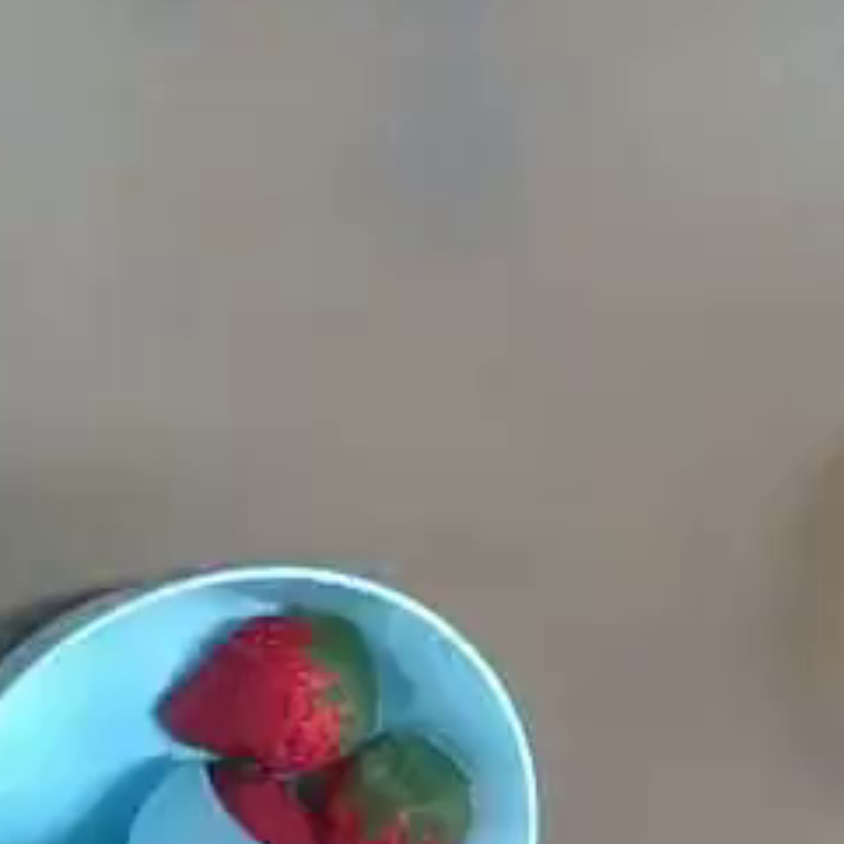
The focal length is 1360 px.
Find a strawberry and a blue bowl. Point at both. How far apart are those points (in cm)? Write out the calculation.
Strawberry: at (281, 698), depth ≈ 24.9 cm
Blue bowl: at (54, 751), depth ≈ 25.4 cm
Difference across the image ≈ 4.5 cm
Depth difference = 25.4 - 24.9 = 0.5 cm
Total distance = sqrt(difference across the image^2 + depth difference^2) = sqrt(4.5^2 + 0.5^2) = 4.5 cm
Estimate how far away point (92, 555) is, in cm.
26.2
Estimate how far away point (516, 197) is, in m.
0.297
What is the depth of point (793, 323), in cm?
34.4
